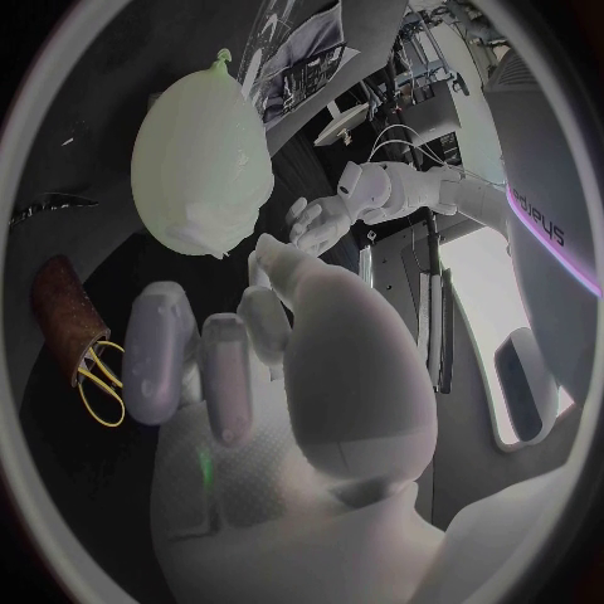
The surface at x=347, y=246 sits 240 centimeters from the camera.
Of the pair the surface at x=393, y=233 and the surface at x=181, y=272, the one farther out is the surface at x=393, y=233.
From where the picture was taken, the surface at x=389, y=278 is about 220 centimeters away.
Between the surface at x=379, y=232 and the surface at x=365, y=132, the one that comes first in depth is the surface at x=365, y=132.
